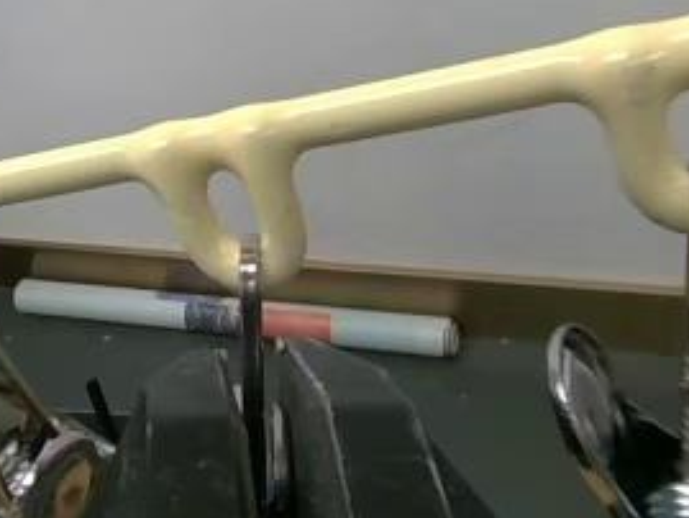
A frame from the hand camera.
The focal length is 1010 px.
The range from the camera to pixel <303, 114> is 0.11 m.
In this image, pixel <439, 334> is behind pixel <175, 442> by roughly 1.10 m.
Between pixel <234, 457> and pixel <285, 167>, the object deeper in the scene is pixel <285, 167>.
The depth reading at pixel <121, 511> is 0.07 m.
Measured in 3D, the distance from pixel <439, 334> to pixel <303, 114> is 1.08 m.
